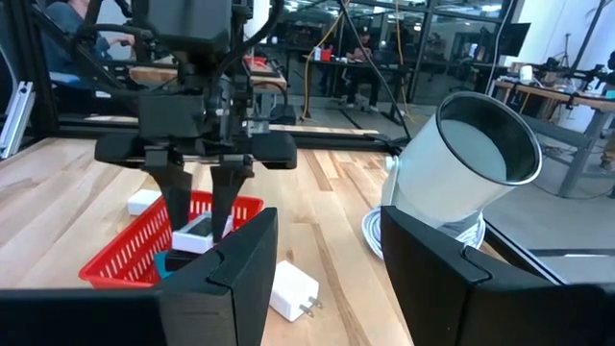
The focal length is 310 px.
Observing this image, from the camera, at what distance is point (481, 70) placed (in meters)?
3.77

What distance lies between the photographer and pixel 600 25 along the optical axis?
3149mm

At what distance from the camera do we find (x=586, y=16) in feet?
10.63

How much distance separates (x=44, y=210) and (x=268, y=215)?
440 millimetres

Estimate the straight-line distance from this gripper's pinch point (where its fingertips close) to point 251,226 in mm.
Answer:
33

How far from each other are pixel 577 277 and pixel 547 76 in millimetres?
2298

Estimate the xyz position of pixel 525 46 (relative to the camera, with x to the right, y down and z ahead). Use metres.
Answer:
(2.589, -1.456, 3.660)

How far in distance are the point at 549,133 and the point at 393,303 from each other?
3.45 m

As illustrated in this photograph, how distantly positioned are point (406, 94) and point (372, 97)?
0.49 meters

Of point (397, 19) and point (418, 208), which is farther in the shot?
point (397, 19)

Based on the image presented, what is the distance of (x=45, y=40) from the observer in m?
0.57

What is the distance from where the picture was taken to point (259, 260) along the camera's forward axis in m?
0.08

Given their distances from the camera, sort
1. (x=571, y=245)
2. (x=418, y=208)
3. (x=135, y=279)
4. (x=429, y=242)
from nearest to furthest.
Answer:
(x=429, y=242) → (x=135, y=279) → (x=418, y=208) → (x=571, y=245)

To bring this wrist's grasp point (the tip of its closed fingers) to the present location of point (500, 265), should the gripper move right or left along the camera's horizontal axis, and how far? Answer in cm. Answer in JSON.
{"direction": "right", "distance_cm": 3.0}

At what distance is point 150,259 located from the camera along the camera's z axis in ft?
1.05

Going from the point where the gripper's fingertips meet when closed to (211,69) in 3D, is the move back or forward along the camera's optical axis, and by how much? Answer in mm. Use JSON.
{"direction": "forward", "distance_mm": 152}

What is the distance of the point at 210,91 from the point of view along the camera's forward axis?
0.26 metres

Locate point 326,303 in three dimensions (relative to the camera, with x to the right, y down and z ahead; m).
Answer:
(0.020, 0.131, 0.308)

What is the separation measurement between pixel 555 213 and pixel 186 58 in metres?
3.13

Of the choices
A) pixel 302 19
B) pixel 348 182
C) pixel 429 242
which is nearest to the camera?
pixel 429 242

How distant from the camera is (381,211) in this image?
104 millimetres

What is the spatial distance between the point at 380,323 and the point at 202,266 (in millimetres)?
272

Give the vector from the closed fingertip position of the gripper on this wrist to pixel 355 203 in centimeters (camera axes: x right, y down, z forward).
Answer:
(6.8, 3.5, 39.5)

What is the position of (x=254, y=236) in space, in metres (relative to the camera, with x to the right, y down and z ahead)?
(-0.014, 0.017, 0.082)

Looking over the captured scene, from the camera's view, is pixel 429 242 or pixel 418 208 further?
pixel 418 208

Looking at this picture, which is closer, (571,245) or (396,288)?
(396,288)

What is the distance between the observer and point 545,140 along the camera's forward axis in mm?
3113
